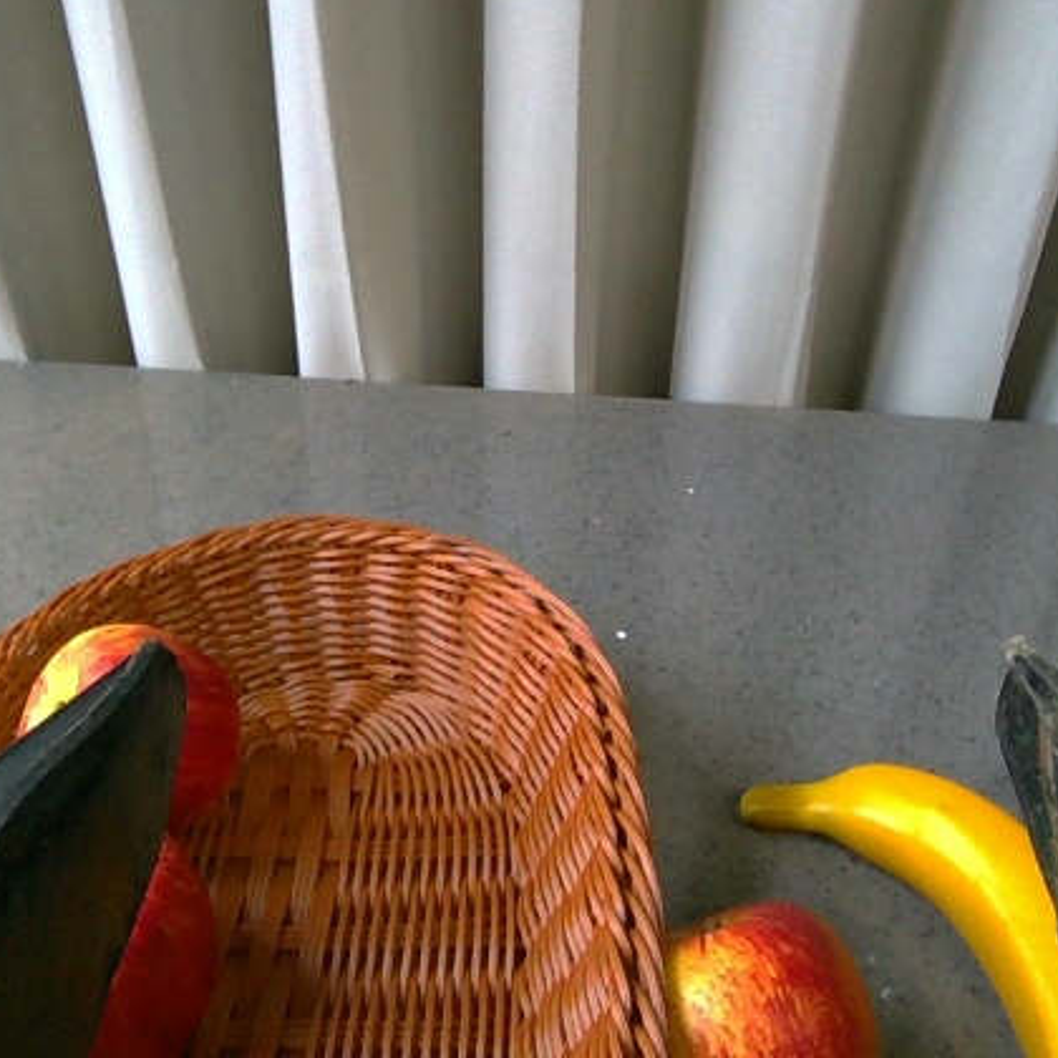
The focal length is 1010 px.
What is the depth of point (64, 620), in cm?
38.1
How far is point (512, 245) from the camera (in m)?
0.637
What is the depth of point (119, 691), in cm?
8.8
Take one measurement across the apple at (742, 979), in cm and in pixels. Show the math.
Real size ≈ 5.4 cm
Edge pixels: (668, 979), (862, 979)
Size in pixels = 862 - 668 = 194 px
